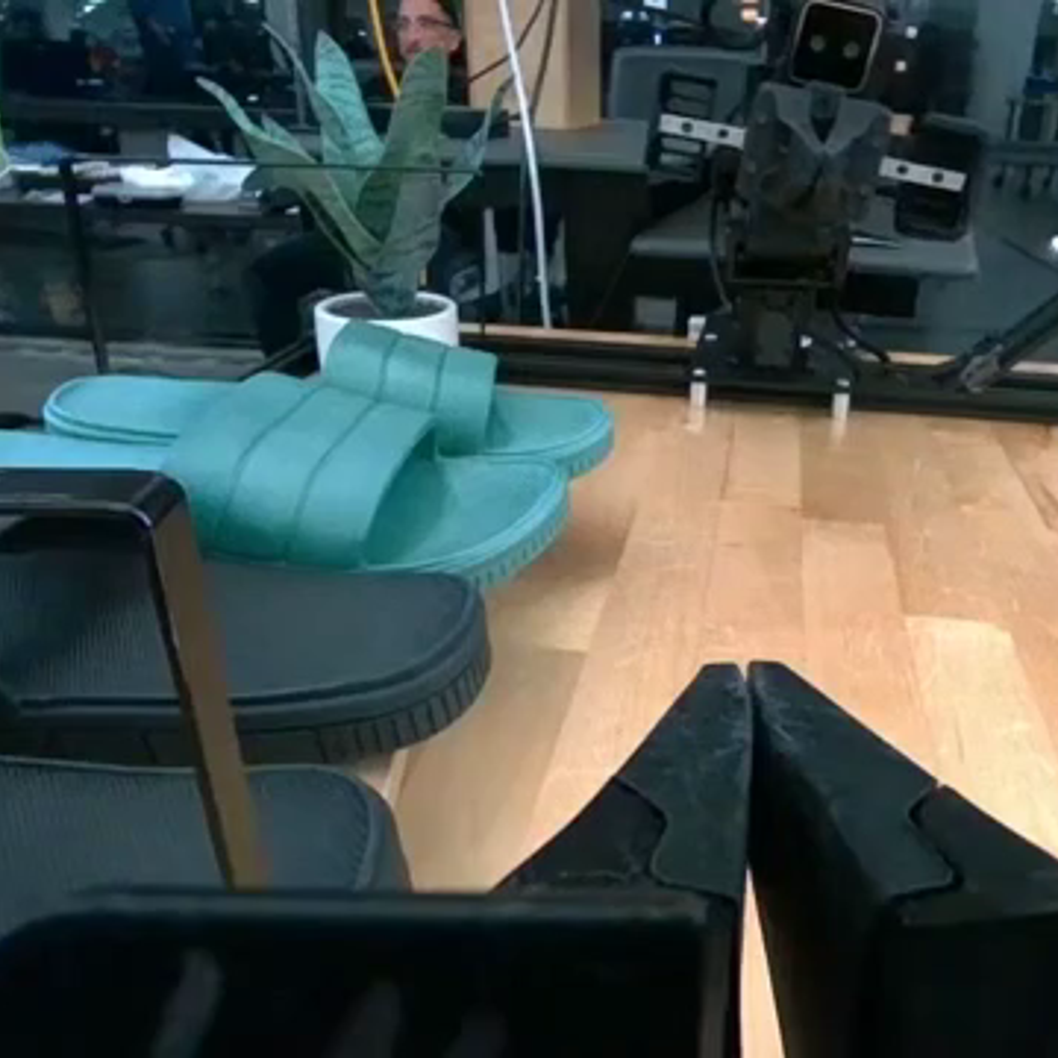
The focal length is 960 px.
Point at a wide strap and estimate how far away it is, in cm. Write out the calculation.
Position in the image: (418, 371)
Endpoints: (325, 367), (488, 409)
Span in the image = sqrt((488 - 325)^2 + (409 - 367)^2) = 168 px
Physical span: about 7.1 cm
Depth = focal length * physical span / span in the image = 960 * 7.1 / 168 = 40.6 cm
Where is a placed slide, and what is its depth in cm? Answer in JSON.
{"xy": [307, 465], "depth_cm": 34.2}
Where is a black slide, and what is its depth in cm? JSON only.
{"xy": [7, 601], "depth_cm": 27.2}
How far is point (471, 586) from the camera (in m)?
0.315
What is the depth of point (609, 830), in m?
0.066
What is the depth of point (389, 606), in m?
0.308
